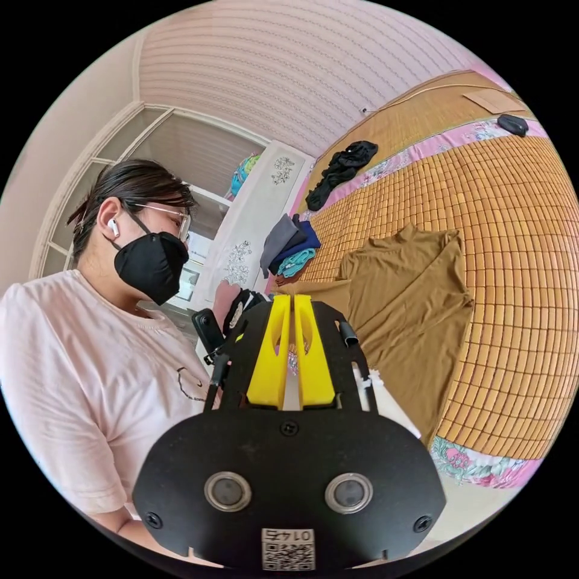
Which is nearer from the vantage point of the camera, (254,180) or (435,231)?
(435,231)

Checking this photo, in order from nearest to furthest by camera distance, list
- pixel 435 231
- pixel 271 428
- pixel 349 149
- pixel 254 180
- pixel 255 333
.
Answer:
pixel 271 428 < pixel 255 333 < pixel 435 231 < pixel 349 149 < pixel 254 180

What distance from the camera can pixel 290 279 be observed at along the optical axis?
846 millimetres

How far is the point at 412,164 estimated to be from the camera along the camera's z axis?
15.41 inches

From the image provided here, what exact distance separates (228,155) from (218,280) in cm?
155.0

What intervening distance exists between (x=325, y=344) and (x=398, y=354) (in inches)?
13.34

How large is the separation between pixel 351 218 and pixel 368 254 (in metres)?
0.227

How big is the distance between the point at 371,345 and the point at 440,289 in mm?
209

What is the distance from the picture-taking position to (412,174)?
0.388 metres

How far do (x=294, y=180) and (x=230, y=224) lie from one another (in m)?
0.730

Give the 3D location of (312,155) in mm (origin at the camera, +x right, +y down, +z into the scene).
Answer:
(225, -1451, 1382)

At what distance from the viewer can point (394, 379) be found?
300 millimetres

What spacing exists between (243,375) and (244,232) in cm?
128.0

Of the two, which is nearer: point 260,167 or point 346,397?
point 346,397

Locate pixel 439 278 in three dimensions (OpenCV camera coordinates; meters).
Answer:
(0.322, -0.038, 0.280)

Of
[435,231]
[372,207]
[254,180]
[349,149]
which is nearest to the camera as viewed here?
[435,231]

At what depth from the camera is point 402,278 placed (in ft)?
1.202

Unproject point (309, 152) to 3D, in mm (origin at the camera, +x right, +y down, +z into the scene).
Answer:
(198, -1466, 1353)

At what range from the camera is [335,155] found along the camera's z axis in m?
0.820

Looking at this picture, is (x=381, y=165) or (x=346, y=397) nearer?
(x=346, y=397)

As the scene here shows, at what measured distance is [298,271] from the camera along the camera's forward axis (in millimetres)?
819

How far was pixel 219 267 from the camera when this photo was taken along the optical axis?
1.133 meters

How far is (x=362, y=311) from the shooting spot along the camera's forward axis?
1.466 ft
